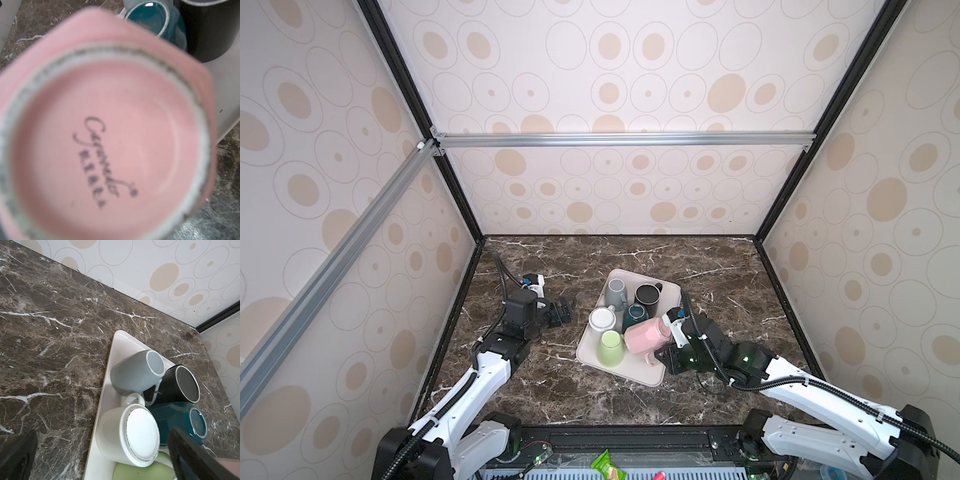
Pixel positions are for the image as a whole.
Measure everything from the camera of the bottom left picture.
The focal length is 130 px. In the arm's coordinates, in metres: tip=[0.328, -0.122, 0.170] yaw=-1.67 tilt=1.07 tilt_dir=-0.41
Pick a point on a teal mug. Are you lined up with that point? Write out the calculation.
Teal mug: pixel (198, 424)
Where the gripper would land if lowered vertically: (51, 440)
Gap right in the picture ≈ 0.220 m
Gap up in the picture ≈ 0.022 m
Picture right, in the arm's axes = (cos(yaw), sin(yaw)) = (cos(-1.67), sin(-1.67)) = (-0.099, -0.995)
Picture up, in the arm's axes = (-sin(yaw), cos(yaw)) = (0.995, -0.099)
Move = gap right × picture right + gap up × picture up = 0.220 × (-0.099, -0.995) + 0.022 × (0.995, -0.099) = (0.000, -0.221) m
New position = tip + move = (0.328, -0.122) + (0.000, -0.221) = (0.328, -0.343) m
Distance to move = √(0.000² + (-0.221)²) = 0.221 m
Lined up (within 0.02 m)? 0.221 ≥ 0.02, so no
